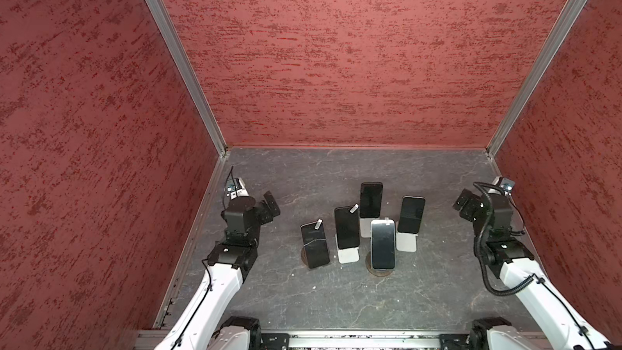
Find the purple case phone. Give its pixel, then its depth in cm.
(313, 238), 85.4 cm
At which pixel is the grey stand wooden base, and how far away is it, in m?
(377, 272), 0.887 m
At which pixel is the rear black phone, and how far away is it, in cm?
(371, 194), 109.6 cm
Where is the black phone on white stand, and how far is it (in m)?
(349, 214), 0.846 m
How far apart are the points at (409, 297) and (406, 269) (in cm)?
8.7
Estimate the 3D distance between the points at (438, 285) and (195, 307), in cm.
67.8
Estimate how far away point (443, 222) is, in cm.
101.6
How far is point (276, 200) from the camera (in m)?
1.07
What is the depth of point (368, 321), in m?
0.81
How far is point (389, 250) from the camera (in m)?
0.84
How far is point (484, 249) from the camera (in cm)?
61.4
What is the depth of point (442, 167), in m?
1.18
